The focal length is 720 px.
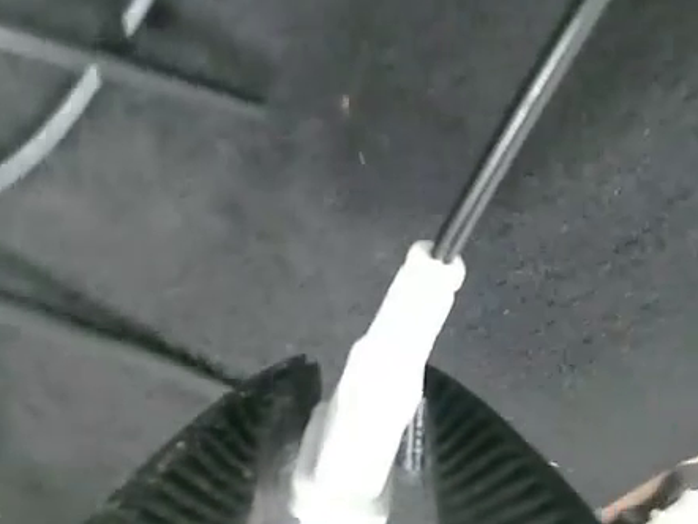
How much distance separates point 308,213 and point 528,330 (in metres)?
0.064

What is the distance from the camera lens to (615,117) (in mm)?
127

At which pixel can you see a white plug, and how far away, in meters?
(403, 314), 0.114 meters

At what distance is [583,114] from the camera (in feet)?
0.412

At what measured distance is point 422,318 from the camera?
114 mm

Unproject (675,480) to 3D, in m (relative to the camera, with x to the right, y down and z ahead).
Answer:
(0.103, 0.069, 0.221)

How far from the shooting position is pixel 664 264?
15.5 centimetres

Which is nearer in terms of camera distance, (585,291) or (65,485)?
(585,291)

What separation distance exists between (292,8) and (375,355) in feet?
0.178

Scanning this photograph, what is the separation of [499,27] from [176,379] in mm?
103

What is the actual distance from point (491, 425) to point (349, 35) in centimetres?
6.3

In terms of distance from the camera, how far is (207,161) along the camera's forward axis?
12.4 cm

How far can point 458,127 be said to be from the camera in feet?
0.409

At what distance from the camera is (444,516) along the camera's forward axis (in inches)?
3.63

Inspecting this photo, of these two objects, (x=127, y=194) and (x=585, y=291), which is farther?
(x=585, y=291)

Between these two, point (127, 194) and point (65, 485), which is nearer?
point (127, 194)

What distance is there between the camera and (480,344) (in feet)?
0.552

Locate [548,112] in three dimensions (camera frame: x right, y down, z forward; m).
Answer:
(0.035, -0.026, 0.125)
